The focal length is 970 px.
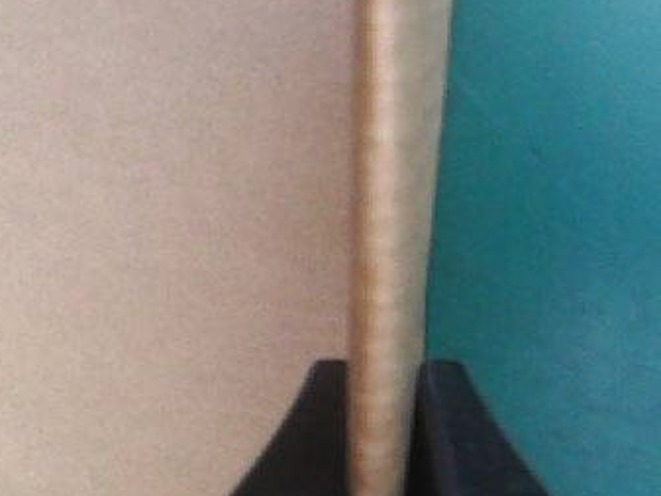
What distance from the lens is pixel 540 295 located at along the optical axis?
178mm

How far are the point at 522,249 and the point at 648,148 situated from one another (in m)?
0.029

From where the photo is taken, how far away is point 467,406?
4.18 inches

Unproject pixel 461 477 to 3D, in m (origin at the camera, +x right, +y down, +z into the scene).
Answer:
(0.012, 0.021, 0.091)

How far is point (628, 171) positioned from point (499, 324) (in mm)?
37

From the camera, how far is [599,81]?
0.545 feet

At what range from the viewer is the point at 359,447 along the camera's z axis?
0.320ft

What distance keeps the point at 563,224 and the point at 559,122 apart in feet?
0.061

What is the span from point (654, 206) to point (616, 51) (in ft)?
0.092

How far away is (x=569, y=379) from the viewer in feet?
0.592

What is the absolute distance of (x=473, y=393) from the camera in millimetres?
110

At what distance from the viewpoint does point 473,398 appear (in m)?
0.108

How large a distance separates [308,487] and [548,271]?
3.83 inches

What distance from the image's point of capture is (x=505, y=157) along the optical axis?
172mm

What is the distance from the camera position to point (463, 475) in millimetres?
92

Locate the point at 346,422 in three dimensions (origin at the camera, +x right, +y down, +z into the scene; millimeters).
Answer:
(2, 18, 102)

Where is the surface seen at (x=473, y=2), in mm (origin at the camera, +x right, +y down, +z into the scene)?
(25, -43, 167)

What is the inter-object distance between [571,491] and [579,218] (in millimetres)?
53
